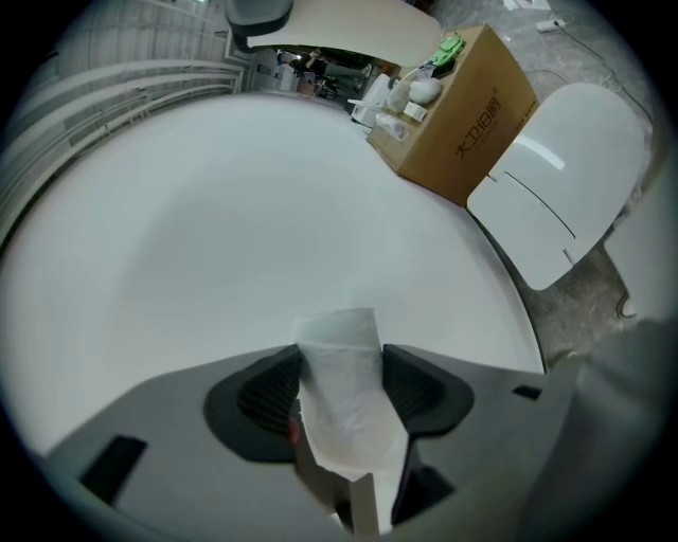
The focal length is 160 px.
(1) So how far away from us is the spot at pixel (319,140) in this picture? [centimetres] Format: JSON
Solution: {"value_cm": 55.2}
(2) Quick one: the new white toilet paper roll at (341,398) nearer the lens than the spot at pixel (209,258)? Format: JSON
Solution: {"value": true}
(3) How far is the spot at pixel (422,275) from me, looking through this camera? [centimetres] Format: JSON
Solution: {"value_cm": 30.6}
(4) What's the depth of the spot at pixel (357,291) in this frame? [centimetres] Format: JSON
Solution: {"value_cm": 23.7}
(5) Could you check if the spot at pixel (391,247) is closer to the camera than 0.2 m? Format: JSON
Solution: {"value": false}
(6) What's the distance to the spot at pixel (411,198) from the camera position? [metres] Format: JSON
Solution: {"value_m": 0.490}
